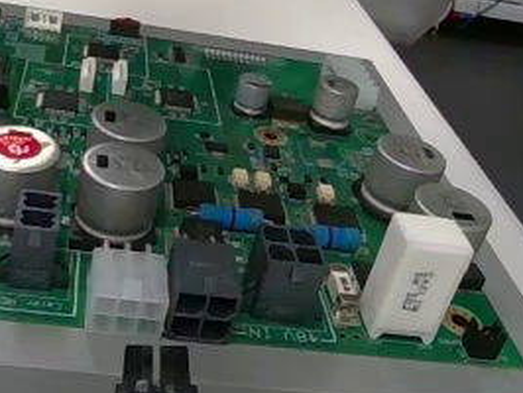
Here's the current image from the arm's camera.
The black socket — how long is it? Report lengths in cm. 1.9 cm
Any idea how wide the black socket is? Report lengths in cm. 1.3 cm
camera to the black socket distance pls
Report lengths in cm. 14.1 cm
